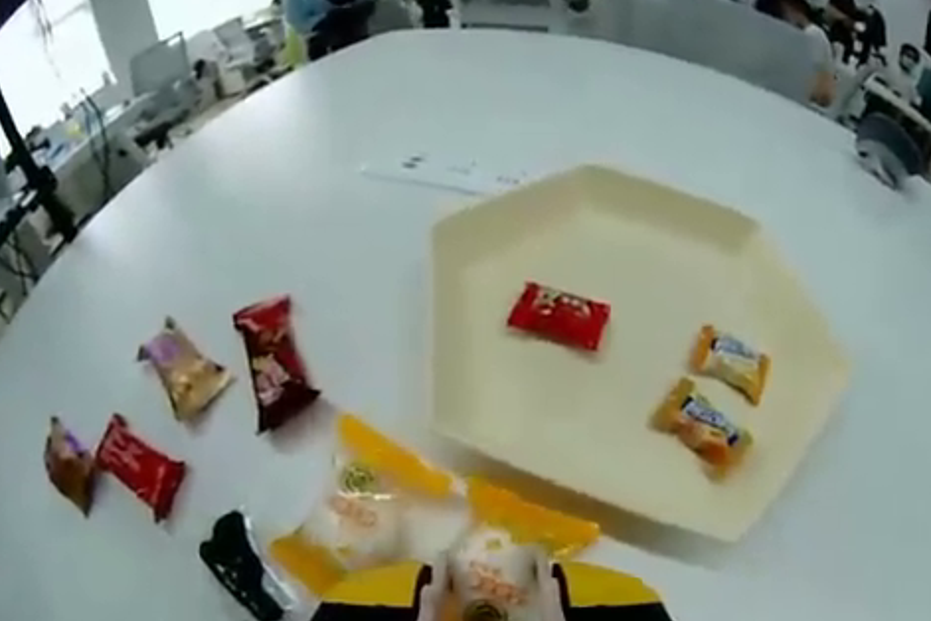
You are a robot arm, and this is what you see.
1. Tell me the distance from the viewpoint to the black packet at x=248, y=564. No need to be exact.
about 5 in
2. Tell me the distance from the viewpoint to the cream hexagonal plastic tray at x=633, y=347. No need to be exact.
about 8 in
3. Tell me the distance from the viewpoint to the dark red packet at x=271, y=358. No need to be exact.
about 7 in
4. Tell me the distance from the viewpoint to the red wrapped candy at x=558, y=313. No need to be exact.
about 8 in
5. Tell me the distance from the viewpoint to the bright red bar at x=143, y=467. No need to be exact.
about 6 in
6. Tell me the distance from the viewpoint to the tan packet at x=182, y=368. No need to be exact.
about 7 in
